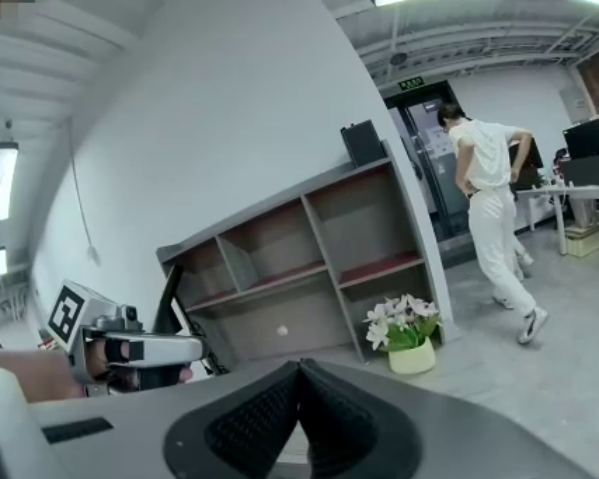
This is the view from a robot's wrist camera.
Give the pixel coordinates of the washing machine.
no washing machine in this image
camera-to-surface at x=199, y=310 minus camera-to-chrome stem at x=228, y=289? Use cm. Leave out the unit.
not in view
Give the pixel coordinates of the flowers.
x=404, y=328
